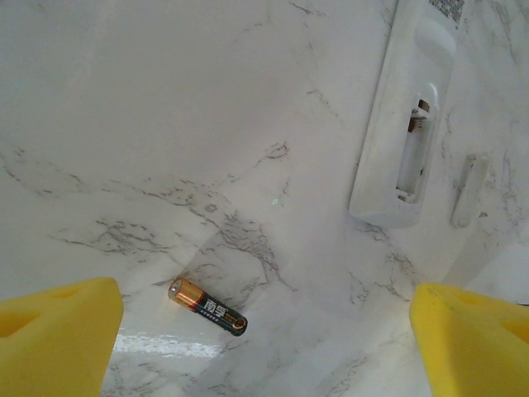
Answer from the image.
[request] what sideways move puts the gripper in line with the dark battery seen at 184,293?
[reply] 3.5 centimeters left
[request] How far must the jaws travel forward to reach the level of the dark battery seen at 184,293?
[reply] 3.1 centimeters
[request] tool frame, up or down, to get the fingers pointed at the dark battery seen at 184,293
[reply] down
